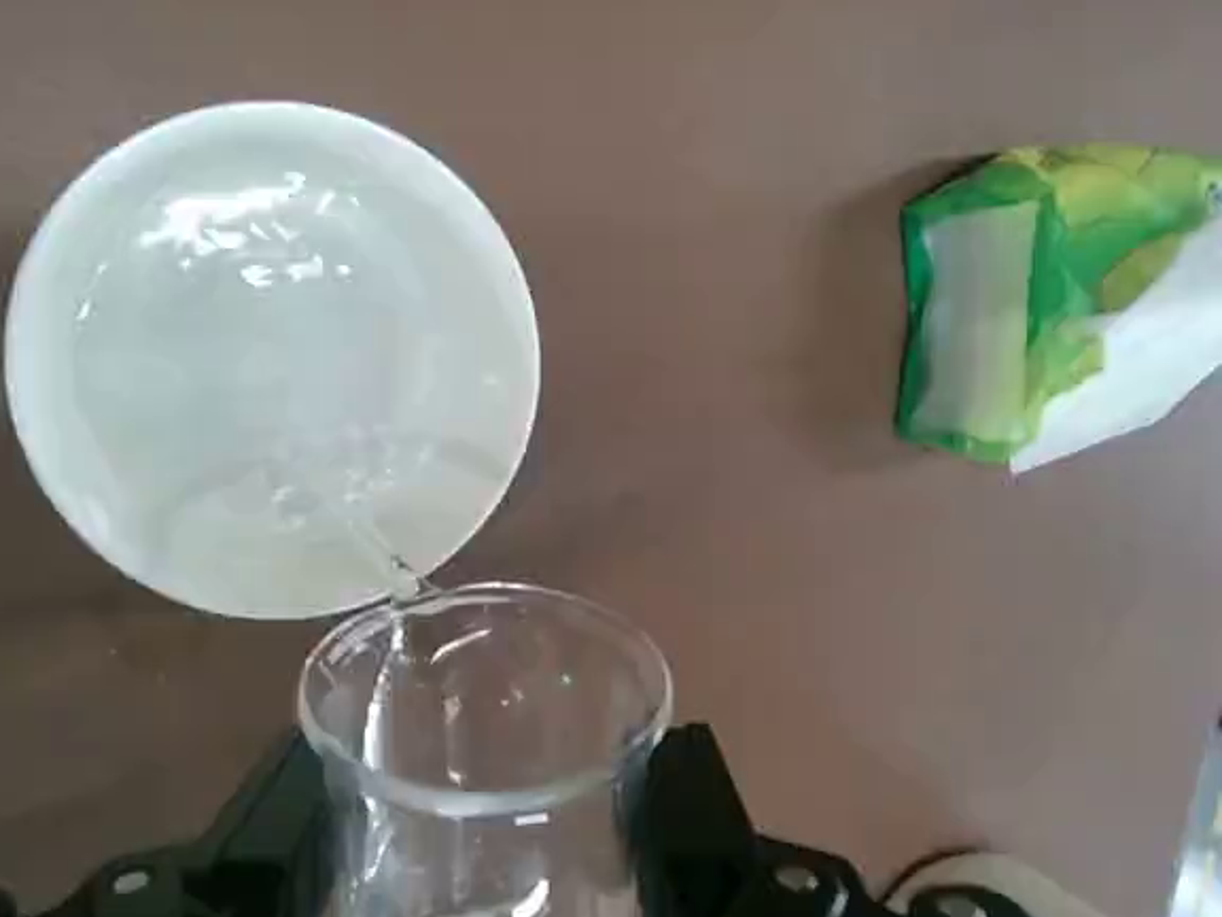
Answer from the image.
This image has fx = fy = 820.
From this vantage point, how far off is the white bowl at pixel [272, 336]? 22 cm
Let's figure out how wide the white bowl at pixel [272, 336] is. 12 cm
